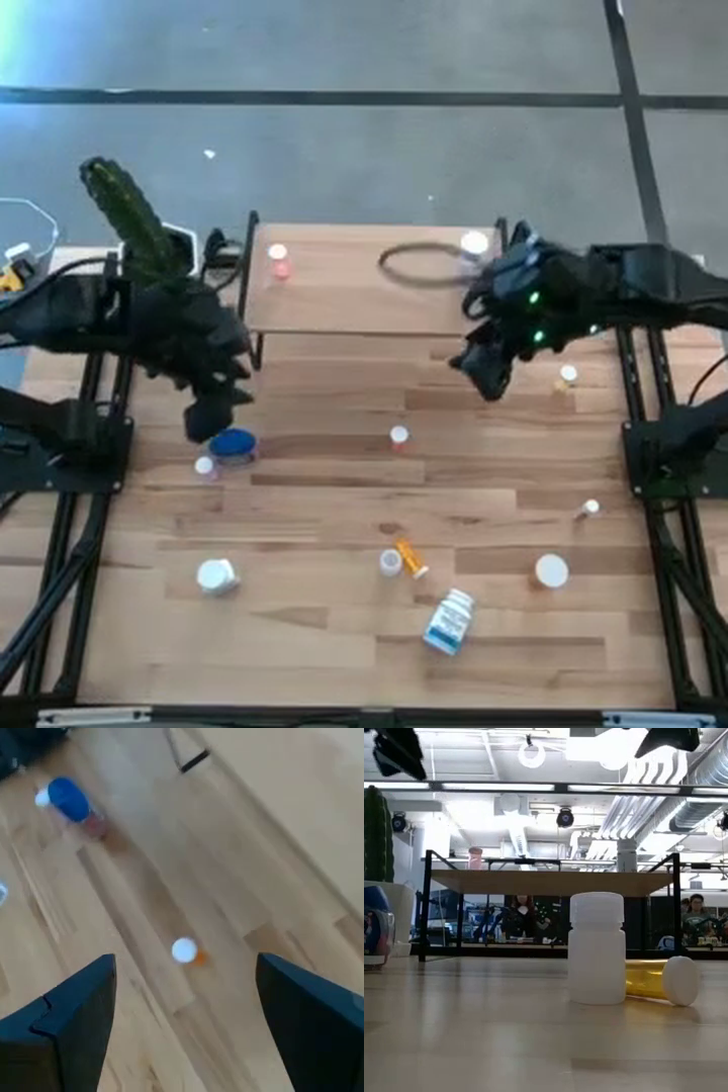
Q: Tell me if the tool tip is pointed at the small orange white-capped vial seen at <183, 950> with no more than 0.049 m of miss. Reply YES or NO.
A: NO.
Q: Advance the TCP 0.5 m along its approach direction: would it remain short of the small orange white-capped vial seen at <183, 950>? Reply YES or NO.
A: NO.
